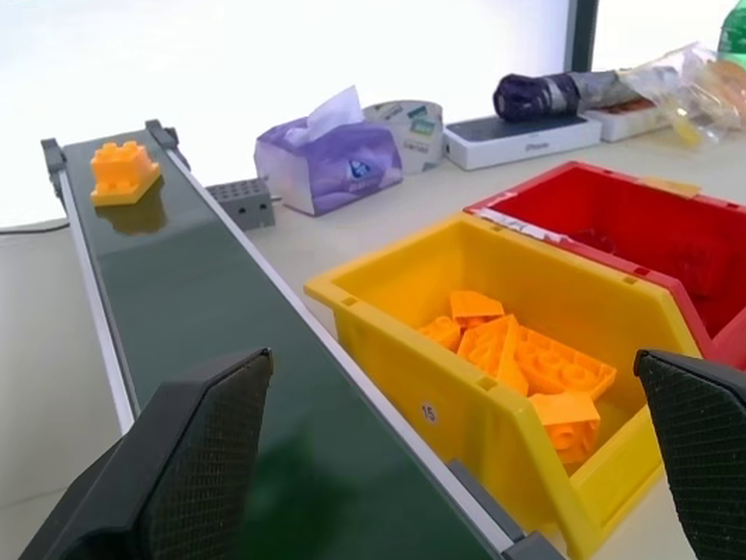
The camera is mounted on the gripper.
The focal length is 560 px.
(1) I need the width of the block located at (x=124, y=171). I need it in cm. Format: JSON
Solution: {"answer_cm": 5.1}
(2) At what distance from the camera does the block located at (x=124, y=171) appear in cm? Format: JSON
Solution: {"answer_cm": 42.6}
